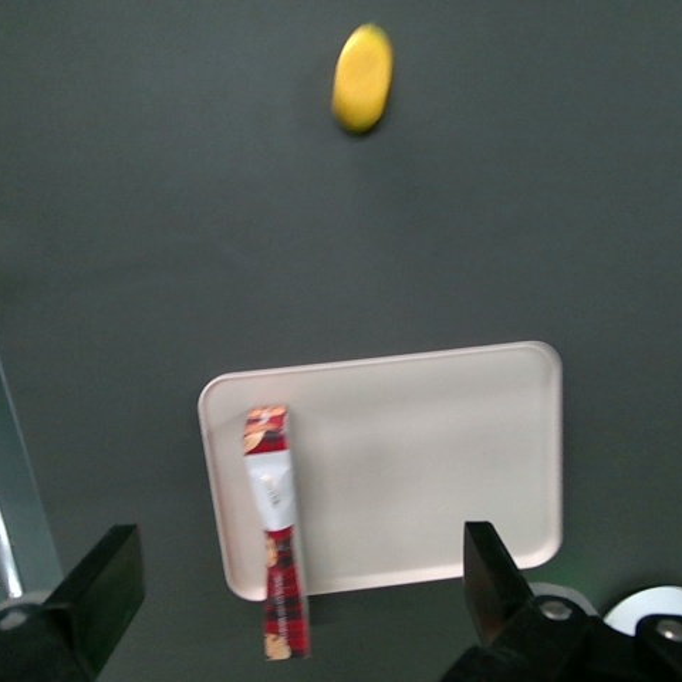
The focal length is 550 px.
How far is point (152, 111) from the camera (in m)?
0.503
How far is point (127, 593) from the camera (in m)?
0.139
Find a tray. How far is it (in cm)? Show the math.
Pixel: (412, 446)
Edges: (212, 490), (560, 451)
Size in the image = √((560 − 212)² + (490 − 451)²) = 350 px
Physical size ≈ 37.9 cm
Depth = focal length × physical size ÷ size in the image = 550 × 37.9 ÷ 350 = 59.6 cm
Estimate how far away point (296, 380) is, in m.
0.566
